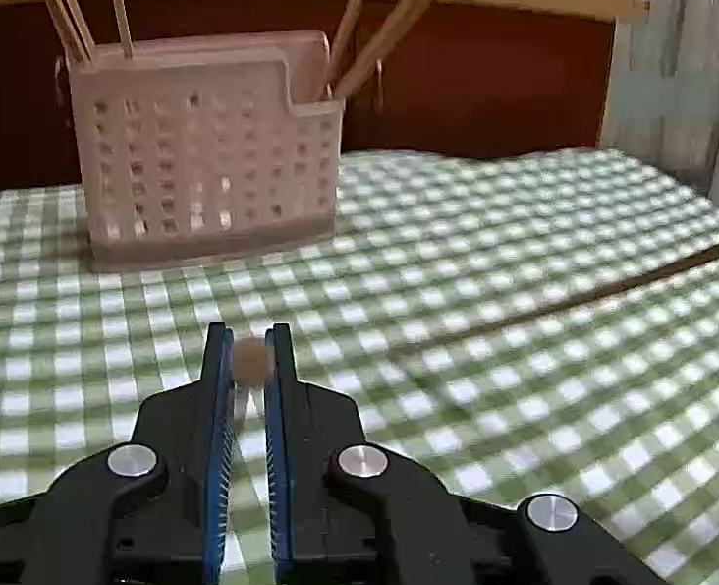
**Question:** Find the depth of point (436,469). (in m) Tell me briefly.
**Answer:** Around 0.274 m.

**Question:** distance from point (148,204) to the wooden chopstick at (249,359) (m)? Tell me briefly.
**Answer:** approx 0.287 m

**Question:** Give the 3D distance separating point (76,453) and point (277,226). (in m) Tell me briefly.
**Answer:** About 0.223 m.

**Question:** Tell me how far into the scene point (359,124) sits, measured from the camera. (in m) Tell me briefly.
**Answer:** Estimated at 0.783 m.

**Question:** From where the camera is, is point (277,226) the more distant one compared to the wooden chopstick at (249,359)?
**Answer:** Yes

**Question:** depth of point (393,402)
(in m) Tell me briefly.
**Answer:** Approximately 0.313 m.

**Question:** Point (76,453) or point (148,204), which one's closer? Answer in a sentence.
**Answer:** Point (76,453) sits closer.

